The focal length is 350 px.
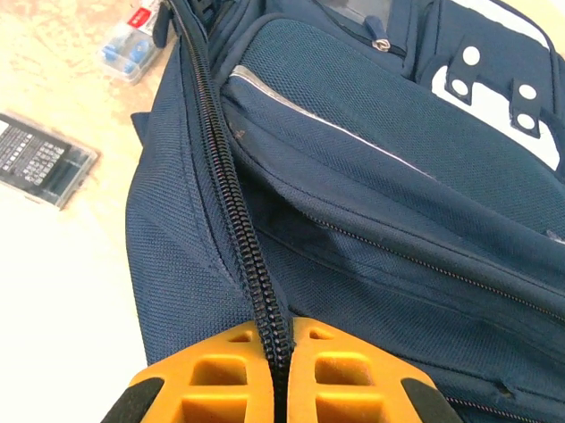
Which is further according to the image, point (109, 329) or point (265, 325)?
point (109, 329)

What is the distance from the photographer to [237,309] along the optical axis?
102mm

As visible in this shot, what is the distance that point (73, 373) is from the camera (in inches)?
9.68

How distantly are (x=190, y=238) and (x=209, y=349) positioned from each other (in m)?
0.038

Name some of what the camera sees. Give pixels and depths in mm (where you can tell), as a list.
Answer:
- slim packet [130,49]: 320 mm
- zip [223,176]

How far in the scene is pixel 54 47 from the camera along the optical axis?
318 mm

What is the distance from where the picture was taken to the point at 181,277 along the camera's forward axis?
0.110m

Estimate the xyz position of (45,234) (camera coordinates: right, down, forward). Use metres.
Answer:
(-0.185, 0.018, 0.271)

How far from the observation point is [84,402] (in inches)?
9.51

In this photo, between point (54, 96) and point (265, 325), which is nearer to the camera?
point (265, 325)

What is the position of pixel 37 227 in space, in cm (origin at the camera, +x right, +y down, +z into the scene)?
(-19.1, 1.2, 27.1)

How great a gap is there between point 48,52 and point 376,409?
0.389 meters

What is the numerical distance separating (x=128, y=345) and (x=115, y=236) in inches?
3.30

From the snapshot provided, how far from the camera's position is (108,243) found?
0.904 feet

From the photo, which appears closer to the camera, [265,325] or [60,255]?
[265,325]

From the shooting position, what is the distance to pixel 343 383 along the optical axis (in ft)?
0.241

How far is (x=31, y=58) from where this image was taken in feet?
1.024

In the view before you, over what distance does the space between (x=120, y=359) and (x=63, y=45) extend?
0.282 meters
